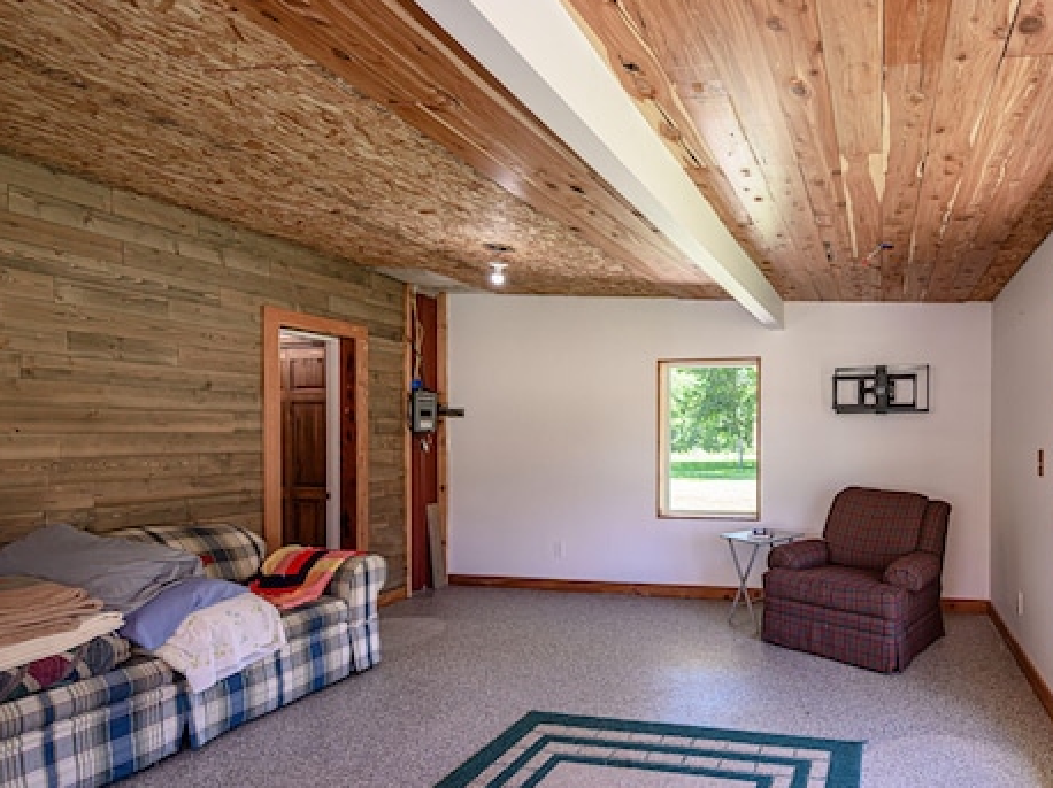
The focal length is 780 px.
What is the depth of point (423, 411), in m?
5.938
